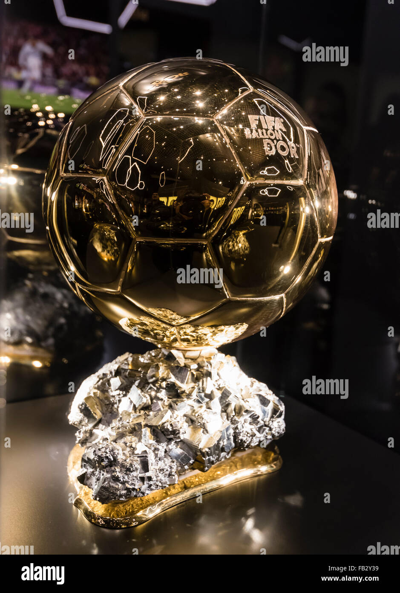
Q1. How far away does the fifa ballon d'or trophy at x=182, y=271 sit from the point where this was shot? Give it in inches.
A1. 19.7 inches

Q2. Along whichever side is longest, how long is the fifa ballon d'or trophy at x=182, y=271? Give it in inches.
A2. 12.4 inches

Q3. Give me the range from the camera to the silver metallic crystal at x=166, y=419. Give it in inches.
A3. 22.6 inches

